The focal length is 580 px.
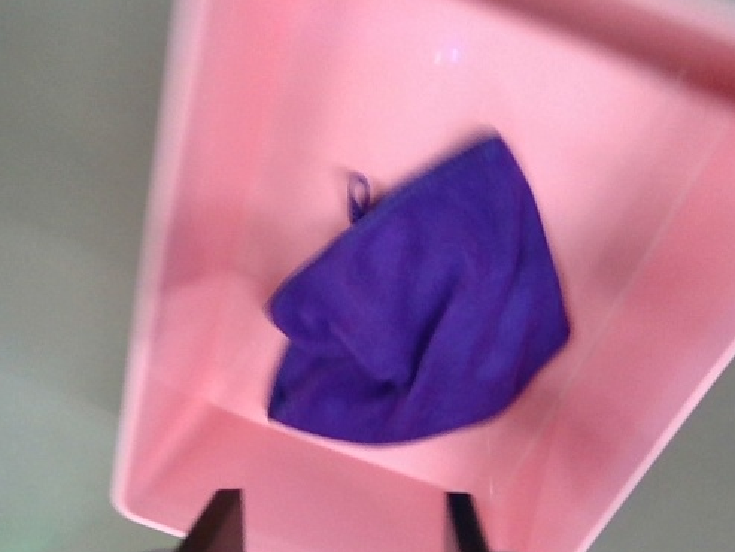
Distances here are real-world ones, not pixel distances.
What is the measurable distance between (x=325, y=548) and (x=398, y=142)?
0.782 feet

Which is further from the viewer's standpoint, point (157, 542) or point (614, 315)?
point (157, 542)

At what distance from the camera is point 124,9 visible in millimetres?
308

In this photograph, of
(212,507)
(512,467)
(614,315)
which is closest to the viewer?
(212,507)

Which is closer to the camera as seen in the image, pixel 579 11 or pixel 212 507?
pixel 212 507

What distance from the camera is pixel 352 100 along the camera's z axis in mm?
308

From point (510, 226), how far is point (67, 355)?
31.5 centimetres

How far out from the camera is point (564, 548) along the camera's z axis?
296 millimetres

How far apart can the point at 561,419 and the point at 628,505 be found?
10.0 cm

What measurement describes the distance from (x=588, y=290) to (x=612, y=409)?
0.07m

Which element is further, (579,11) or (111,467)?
(111,467)

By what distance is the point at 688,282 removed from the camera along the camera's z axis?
27.2 centimetres

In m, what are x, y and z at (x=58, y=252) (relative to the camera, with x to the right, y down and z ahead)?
(-0.197, -0.014, 0.374)

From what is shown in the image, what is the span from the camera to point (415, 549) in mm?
352

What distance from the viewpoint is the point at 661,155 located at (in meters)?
0.29

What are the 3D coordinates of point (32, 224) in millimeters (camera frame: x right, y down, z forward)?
(-210, -32, 368)

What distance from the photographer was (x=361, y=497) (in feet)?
1.24

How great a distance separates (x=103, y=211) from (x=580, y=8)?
284mm

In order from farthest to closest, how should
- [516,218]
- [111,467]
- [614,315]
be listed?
[111,467]
[614,315]
[516,218]

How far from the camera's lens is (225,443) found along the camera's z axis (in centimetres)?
38.0

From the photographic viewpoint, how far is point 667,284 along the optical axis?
0.29 meters

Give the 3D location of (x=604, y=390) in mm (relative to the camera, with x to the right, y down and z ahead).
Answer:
(133, 64, 315)

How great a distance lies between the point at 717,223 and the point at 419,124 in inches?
6.02
